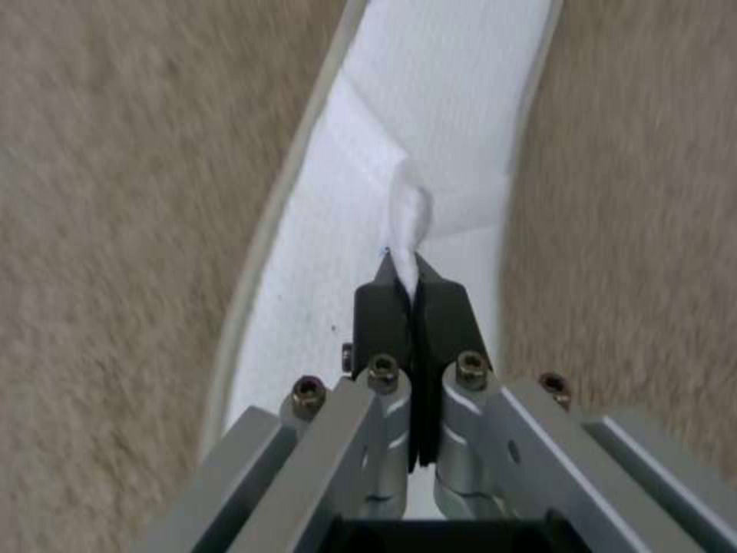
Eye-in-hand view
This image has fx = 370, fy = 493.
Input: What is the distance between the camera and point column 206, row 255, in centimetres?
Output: 17.5 centimetres
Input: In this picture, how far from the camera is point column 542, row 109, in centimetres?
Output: 16.0 centimetres
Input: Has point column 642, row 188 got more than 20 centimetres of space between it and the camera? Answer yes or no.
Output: no
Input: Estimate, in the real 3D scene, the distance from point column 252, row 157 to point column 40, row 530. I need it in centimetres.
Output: 17.0 centimetres
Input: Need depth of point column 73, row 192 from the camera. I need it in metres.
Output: 0.188 metres
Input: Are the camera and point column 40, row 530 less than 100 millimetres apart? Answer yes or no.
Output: no
